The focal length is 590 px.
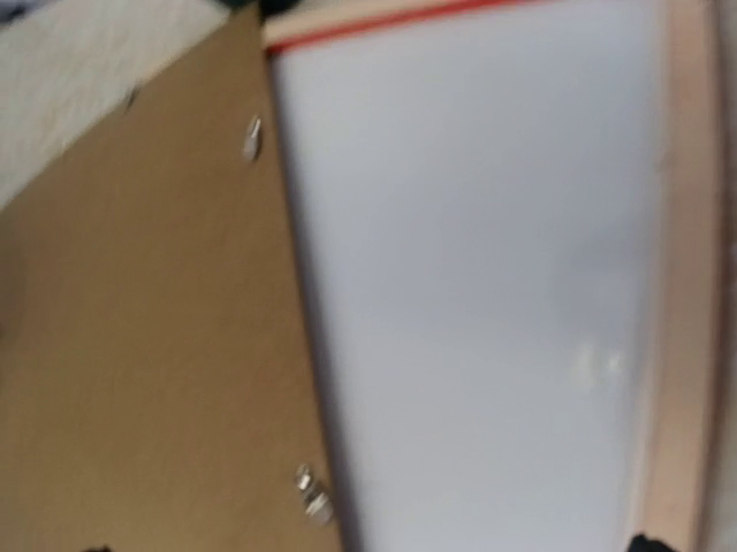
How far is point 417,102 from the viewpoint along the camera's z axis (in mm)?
255

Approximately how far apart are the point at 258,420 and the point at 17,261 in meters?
0.275

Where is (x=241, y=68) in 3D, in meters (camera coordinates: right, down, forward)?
(-0.066, -0.113, 0.305)

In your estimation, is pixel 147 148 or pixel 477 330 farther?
pixel 147 148

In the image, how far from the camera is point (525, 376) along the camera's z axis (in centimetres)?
19.9

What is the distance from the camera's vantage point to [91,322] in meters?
0.326

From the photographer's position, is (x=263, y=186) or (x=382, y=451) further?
(x=263, y=186)

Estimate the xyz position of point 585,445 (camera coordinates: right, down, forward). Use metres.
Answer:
(0.074, 0.056, 0.183)

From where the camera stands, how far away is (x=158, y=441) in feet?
0.894

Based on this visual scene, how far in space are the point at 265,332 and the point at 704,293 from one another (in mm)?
172

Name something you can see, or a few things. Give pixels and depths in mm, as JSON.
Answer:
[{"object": "white sheet", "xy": [472, 288], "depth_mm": 218}]

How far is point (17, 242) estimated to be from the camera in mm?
408

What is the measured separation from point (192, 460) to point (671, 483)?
0.650 feet

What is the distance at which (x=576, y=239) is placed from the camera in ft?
0.658

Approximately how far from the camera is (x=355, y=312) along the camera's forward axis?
0.243m

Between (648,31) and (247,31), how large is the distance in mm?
211

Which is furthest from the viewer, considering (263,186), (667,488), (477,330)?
(263,186)

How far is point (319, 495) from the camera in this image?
216 millimetres
